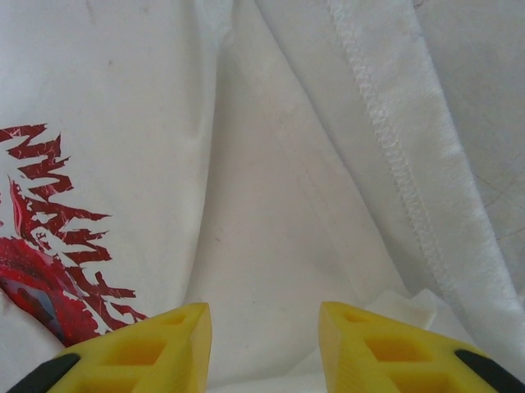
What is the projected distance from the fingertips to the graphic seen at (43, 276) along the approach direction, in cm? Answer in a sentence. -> The axial distance from the jaws to the graphic seen at (43, 276) is 12.6 centimeters.
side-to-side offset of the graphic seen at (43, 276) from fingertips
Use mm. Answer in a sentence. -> Lining my fingers up with the graphic seen at (43, 276) takes a sideways move of 169 millimeters left.
